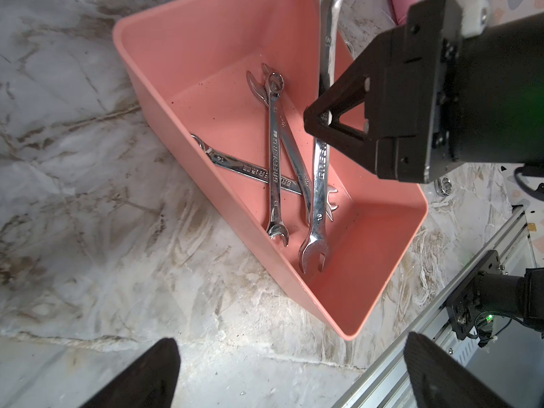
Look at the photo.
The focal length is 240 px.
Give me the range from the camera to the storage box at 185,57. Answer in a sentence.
The depth of the storage box at 185,57 is 181 mm.
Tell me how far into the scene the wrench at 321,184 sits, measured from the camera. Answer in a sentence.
The camera sees the wrench at 321,184 at a depth of 208 mm.
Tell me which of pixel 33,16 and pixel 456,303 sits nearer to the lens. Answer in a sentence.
Between pixel 33,16 and pixel 456,303, the one more in the foreground is pixel 33,16.
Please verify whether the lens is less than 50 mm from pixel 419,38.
no
